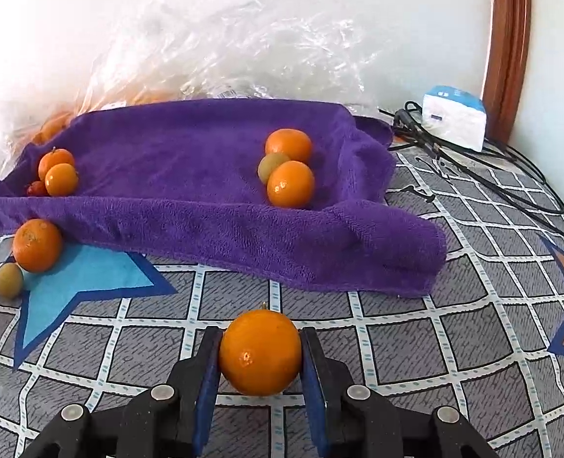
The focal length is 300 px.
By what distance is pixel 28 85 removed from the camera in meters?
0.38

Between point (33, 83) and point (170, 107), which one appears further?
point (33, 83)

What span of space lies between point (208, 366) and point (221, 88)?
344mm

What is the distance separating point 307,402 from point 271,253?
8.7cm

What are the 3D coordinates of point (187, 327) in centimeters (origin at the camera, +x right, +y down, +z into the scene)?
(-4.7, 4.9, 14.0)

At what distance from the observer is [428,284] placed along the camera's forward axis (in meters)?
0.15

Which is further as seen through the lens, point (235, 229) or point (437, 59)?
point (437, 59)

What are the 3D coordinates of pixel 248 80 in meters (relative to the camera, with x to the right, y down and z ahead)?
(-0.039, -0.186, 0.343)

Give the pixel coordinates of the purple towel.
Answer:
(201,200)

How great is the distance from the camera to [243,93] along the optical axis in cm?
34.0

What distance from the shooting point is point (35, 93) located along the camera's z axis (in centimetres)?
39.7

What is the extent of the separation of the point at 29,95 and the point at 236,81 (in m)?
0.45

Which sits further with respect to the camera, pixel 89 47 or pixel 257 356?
pixel 89 47

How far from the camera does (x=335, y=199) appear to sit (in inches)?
8.02

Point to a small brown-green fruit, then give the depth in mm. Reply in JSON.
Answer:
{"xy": [9, 279], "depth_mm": 139}

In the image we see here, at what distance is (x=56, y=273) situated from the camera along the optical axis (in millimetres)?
164

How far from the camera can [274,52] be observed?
358mm

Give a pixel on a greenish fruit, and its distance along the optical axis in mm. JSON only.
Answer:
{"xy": [270, 166], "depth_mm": 220}

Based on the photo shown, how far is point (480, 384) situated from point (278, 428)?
9.9cm

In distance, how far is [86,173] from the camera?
10.18 inches

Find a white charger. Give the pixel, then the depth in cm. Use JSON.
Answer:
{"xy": [453, 117], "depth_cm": 32.4}
